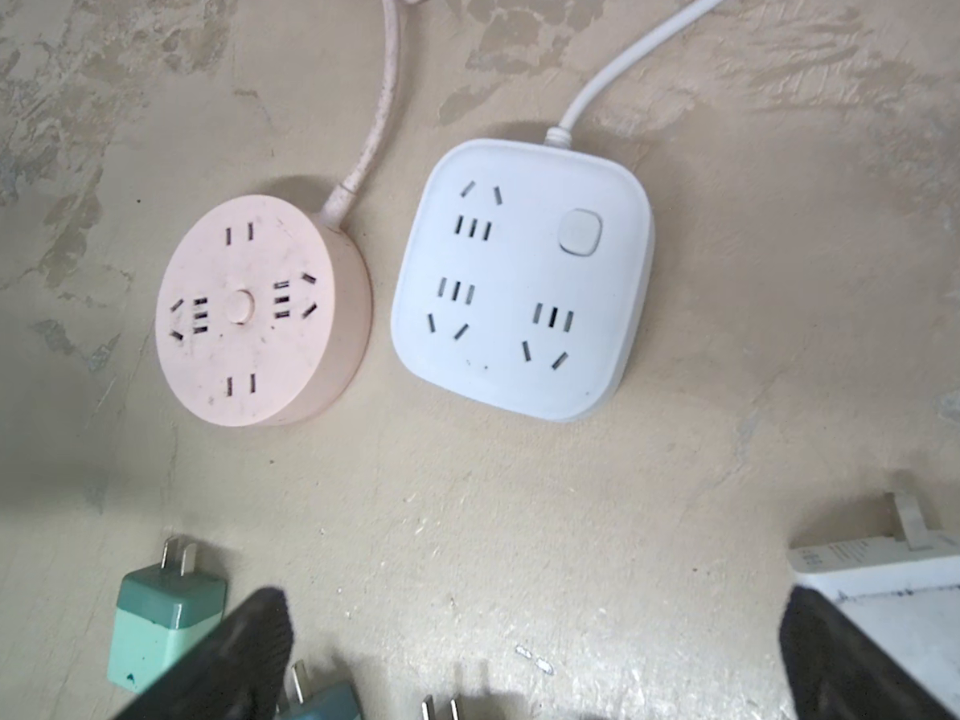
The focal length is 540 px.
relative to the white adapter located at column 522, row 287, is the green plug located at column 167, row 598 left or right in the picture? left
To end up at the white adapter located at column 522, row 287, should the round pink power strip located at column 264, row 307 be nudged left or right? right
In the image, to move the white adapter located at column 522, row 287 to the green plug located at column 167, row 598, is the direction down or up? down
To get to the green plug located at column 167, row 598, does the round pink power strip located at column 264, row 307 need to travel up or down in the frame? down
